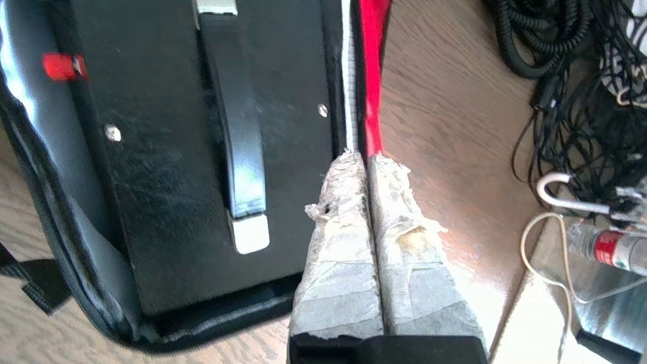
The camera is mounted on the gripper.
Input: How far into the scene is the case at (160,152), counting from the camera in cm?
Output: 24.2cm
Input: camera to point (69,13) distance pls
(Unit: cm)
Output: 21.2cm
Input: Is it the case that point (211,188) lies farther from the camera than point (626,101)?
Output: nope
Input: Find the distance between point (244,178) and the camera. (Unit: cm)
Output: 24.9cm
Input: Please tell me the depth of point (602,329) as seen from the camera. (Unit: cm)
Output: 81.8cm
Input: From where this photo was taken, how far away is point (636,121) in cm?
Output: 69.0cm
